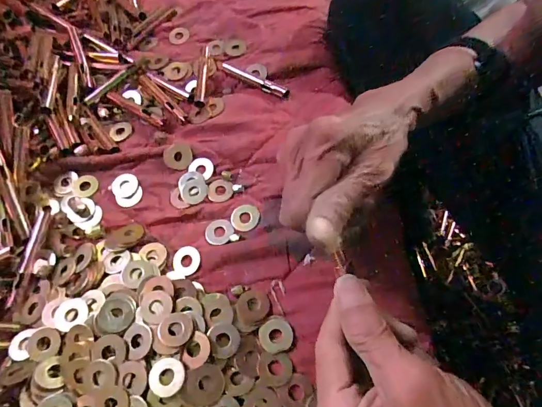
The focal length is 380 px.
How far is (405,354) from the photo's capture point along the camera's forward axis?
18.9 centimetres

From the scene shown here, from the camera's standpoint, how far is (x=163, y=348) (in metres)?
0.268

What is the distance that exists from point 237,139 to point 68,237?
177mm

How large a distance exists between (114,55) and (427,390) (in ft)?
1.443

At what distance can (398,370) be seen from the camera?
183 mm

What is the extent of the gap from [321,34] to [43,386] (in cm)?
42.8

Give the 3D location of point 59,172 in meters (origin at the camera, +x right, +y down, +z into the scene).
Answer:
(-0.210, -0.030, 0.376)

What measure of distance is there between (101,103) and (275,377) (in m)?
0.329

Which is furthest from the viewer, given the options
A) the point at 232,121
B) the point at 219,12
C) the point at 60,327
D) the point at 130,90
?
the point at 219,12

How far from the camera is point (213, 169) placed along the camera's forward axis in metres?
0.360

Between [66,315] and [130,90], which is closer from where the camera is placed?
[66,315]

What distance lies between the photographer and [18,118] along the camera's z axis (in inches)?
14.99

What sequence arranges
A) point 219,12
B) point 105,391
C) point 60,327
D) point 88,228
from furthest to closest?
point 219,12, point 88,228, point 60,327, point 105,391

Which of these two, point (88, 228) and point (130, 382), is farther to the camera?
point (88, 228)

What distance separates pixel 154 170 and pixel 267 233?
0.131 meters

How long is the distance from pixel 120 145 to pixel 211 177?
4.14 inches

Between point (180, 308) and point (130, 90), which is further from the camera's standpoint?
point (130, 90)

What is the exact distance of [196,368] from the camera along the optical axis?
0.263 metres

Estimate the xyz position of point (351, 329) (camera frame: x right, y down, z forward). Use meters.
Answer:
(0.043, 0.068, 0.205)

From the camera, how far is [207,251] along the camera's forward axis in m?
0.322

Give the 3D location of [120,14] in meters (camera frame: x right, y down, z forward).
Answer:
(-0.188, -0.236, 0.474)

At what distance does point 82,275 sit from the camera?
31.4 cm

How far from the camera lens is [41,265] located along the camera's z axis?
0.319 meters
